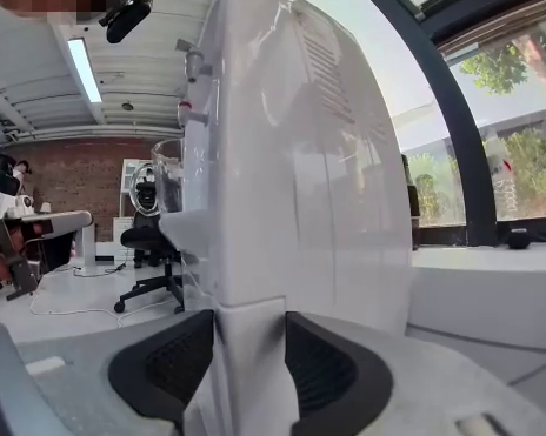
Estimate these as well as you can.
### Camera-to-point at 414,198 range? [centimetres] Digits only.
40.6

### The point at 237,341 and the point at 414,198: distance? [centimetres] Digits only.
51.4

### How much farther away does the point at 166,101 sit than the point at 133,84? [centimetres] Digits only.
62.1

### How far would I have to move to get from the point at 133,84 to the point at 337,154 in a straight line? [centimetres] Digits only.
354.6

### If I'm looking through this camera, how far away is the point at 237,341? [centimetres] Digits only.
9.3

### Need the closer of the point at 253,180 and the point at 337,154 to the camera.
point at 253,180

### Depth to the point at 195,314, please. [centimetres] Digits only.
8.7

